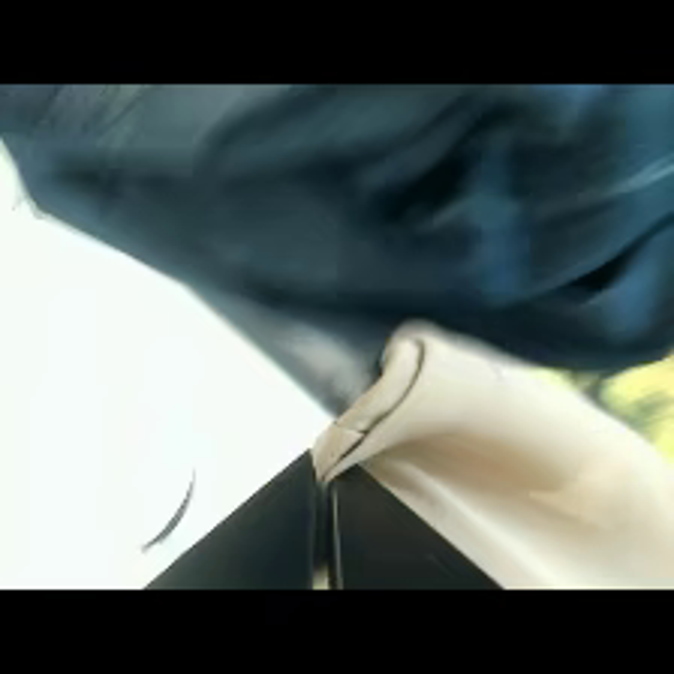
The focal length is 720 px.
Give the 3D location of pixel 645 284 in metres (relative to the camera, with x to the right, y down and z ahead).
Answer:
(0.128, -0.025, 0.279)

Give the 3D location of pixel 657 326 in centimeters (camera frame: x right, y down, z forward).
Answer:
(13.6, -0.9, 28.6)

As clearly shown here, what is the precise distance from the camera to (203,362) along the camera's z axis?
1.188 feet

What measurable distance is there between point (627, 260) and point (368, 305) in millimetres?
100

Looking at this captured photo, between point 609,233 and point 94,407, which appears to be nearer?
point 609,233

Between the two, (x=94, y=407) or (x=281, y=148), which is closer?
(x=281, y=148)

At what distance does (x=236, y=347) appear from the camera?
1.175 feet

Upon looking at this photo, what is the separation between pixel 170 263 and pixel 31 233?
0.406 feet

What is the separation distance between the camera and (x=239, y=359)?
35.8cm

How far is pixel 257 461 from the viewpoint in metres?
0.359

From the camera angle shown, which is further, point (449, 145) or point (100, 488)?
point (100, 488)

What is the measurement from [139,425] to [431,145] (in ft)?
0.687

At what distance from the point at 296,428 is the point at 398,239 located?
12.8cm

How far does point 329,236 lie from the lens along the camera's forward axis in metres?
0.265

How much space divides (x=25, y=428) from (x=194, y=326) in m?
0.104

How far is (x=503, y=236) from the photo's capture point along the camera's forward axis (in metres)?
0.258

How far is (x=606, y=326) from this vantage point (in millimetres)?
283

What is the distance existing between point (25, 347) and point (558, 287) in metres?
0.265

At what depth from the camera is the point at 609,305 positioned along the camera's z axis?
0.915ft

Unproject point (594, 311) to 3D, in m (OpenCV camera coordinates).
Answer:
(0.108, -0.015, 0.279)

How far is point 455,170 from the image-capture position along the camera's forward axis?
0.246 m
